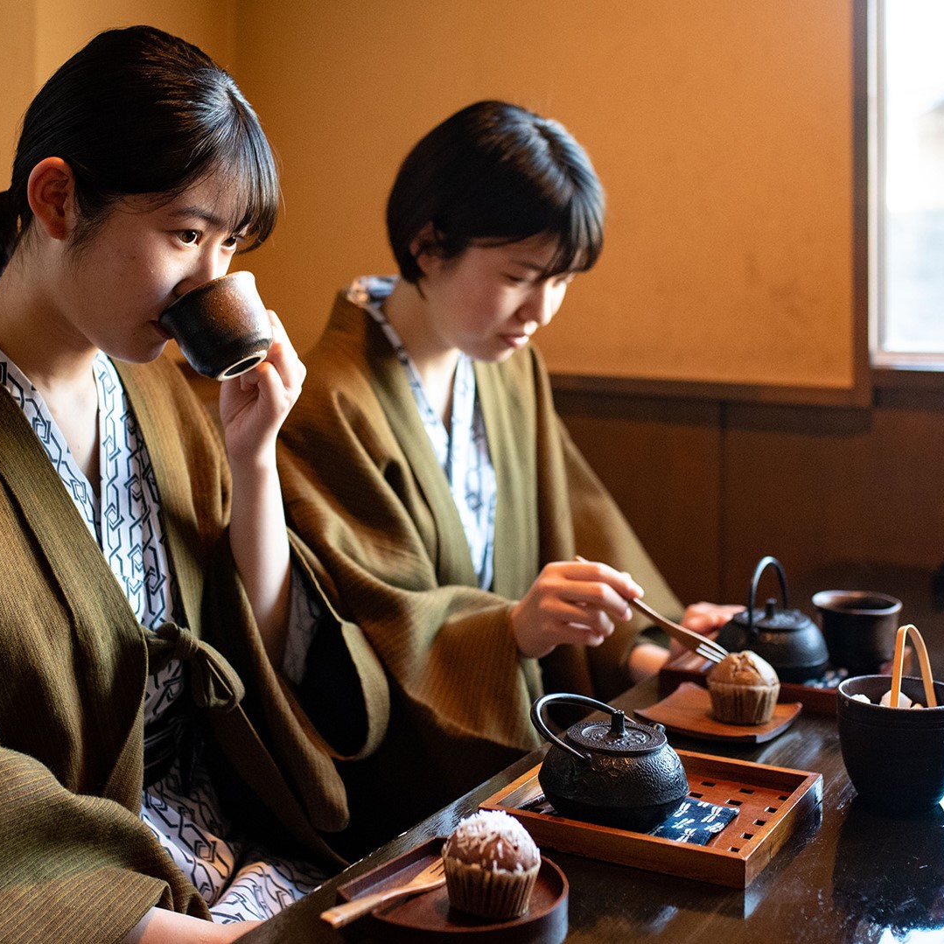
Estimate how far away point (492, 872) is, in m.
1.024
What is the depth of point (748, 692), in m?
1.530
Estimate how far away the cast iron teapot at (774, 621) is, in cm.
168.1
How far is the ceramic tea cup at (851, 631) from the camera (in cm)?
174.6
